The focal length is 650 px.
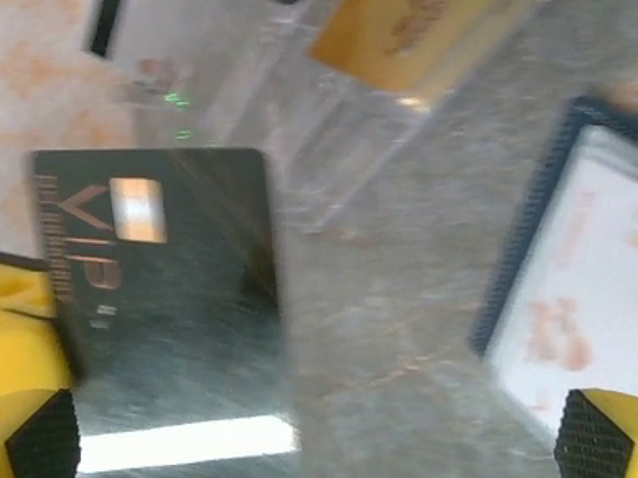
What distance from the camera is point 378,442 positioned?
1.035 ft

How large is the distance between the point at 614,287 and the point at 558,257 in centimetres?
2.0

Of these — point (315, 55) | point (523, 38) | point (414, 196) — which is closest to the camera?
point (523, 38)

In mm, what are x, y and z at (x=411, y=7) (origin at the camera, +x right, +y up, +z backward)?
(32, 81, -218)

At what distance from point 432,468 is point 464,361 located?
55 mm

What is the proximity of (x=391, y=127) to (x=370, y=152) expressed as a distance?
0.77 inches

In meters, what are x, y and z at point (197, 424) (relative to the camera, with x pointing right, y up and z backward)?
(-0.022, -0.034, -0.122)

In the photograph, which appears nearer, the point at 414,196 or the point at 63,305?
the point at 63,305

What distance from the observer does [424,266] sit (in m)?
0.274

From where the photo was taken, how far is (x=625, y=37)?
18.4cm

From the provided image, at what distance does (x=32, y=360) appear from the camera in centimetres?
12.5

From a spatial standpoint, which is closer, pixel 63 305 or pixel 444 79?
pixel 63 305

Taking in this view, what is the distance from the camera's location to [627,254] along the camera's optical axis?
0.178 meters

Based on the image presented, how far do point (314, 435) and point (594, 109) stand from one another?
247 mm

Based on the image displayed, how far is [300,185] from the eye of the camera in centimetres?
35.8

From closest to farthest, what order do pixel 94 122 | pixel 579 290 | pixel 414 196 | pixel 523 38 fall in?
pixel 579 290 < pixel 523 38 < pixel 414 196 < pixel 94 122

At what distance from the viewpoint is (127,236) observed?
11.5 centimetres

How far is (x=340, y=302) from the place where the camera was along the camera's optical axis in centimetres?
33.3

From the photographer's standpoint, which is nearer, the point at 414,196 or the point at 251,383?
the point at 251,383

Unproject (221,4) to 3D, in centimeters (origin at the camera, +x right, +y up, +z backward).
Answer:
(-4.3, 10.4, -27.7)

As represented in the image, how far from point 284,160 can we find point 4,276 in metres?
0.226

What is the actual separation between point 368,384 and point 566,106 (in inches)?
6.70

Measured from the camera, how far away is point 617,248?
0.594ft
